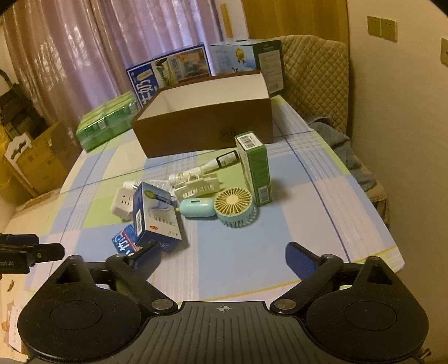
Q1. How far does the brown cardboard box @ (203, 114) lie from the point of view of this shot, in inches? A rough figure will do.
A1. 17 in.

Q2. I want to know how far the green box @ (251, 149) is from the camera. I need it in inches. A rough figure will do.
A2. 11 in.

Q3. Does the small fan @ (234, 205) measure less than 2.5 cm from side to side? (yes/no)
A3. No.

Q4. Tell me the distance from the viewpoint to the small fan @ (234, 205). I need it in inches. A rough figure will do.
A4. 13 in.

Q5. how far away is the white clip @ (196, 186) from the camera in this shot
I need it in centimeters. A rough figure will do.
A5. 39 cm.

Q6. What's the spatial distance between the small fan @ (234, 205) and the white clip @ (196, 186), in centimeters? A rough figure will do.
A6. 10 cm.

